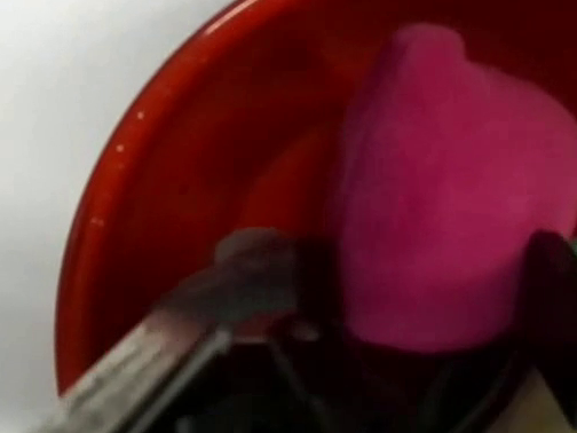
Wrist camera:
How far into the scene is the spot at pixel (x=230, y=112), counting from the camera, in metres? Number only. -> 0.189
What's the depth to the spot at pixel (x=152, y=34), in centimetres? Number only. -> 20.4
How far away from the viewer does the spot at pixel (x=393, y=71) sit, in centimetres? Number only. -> 16.0
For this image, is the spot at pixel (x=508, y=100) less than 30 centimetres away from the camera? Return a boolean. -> true
